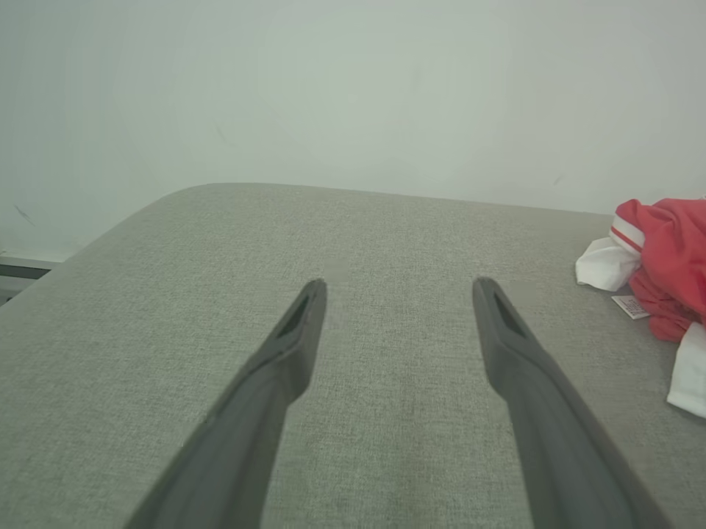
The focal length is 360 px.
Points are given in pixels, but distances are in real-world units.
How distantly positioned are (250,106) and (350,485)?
1.986ft

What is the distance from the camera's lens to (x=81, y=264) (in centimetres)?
33.5

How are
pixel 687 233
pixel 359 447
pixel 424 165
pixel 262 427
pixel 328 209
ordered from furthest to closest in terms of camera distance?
pixel 424 165
pixel 328 209
pixel 687 233
pixel 359 447
pixel 262 427

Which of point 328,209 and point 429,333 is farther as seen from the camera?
point 328,209

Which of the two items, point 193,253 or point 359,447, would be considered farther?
point 193,253

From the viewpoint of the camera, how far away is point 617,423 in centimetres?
18.4

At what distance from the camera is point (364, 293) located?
0.28 metres

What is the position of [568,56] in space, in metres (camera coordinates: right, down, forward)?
(0.326, -0.318, 0.509)

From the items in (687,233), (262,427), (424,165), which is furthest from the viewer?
(424,165)

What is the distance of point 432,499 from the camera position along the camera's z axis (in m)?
0.16

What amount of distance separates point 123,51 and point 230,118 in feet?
0.62

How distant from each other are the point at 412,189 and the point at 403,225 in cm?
29.0

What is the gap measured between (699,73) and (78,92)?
1.01 meters

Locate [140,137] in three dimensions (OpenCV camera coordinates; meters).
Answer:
(-0.371, -0.224, 0.671)

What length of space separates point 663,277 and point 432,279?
6.39 inches

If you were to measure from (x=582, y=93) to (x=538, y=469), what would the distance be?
0.65m

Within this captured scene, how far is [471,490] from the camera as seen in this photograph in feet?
0.54

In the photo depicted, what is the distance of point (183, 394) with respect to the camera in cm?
21.5

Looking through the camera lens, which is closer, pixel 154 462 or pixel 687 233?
pixel 154 462

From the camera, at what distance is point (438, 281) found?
28.9 cm

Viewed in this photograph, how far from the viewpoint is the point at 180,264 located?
1.067 ft

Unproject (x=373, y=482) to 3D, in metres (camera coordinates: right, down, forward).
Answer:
(0.010, 0.108, 0.171)

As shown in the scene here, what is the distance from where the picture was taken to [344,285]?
28.6cm
